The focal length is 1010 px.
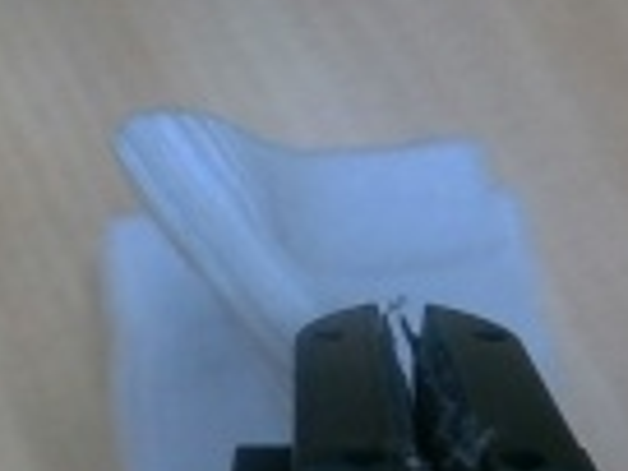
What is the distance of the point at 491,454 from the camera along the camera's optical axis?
78 millimetres

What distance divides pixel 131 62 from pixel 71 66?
11 millimetres

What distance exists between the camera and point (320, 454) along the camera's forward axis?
3.16 inches

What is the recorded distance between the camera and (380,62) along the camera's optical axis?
0.631ft

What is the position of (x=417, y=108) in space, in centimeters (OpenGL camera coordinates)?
(1.9, 2.3, -18.9)

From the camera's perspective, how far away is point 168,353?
0.521 ft

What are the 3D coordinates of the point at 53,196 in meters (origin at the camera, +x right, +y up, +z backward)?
(-0.044, 0.006, -0.169)

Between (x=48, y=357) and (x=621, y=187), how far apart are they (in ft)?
0.351

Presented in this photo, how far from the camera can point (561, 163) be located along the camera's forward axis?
0.188 metres

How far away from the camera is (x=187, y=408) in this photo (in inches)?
6.10

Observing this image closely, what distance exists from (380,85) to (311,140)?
18mm

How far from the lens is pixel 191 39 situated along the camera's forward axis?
18.8cm

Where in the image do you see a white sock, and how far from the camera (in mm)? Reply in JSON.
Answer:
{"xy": [316, 233], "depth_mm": 172}

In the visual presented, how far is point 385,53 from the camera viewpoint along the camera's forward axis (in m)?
0.193

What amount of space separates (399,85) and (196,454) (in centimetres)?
8.0
